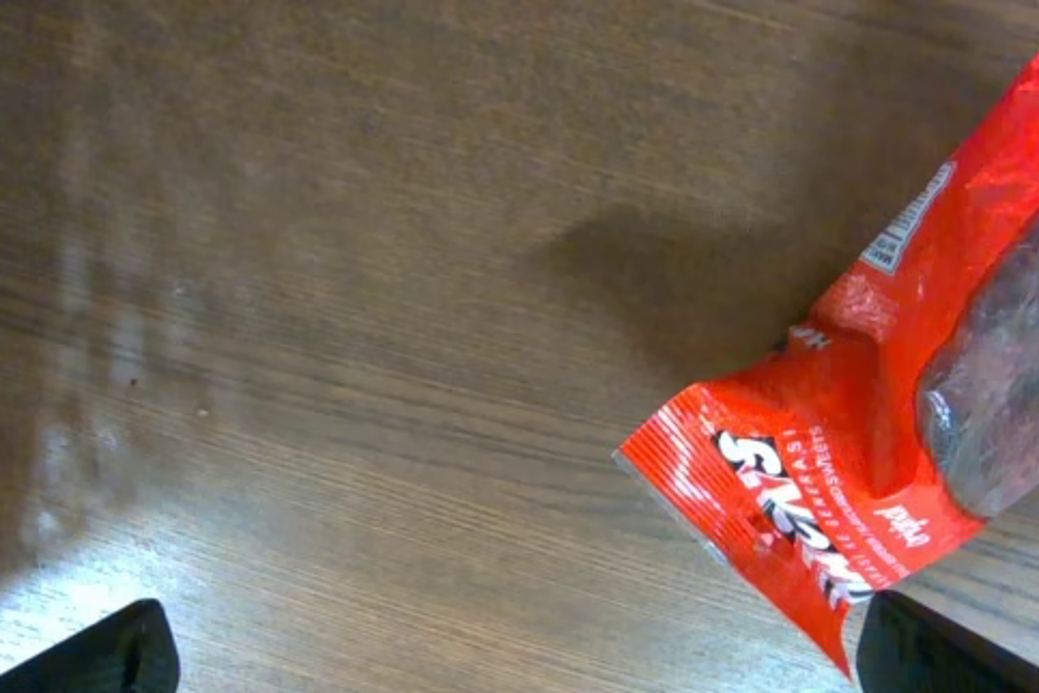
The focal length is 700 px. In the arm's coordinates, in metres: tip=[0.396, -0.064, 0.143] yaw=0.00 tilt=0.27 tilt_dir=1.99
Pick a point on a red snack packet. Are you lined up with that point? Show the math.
Red snack packet: at (837, 459)
Where the gripper would land: (568, 396)
Error right in the picture ≈ 0.072 m
Error up in the picture ≈ -0.001 m
Picture right, in the arm's axes = (cos(yaw), sin(yaw)) = (cos(0.00), sin(0.00)) = (1.000, 0.000)
Picture up, in the arm's axes = (-sin(yaw), cos(yaw)) = (0.000, 1.000)
Move = error right × picture right + error up × picture up = 0.072 × (1.000, 0.000) + (-0.001) × (0.000, 1.000) = (0.072, -0.001) m
Target = tip + move = (0.396, -0.064) + (0.072, -0.001) = (0.468, -0.065) m
Distance to move = √(0.072² + (-0.001)²) = 0.072 m
Lined up (within 0.02 m)? 0.072 ≥ 0.02, so no
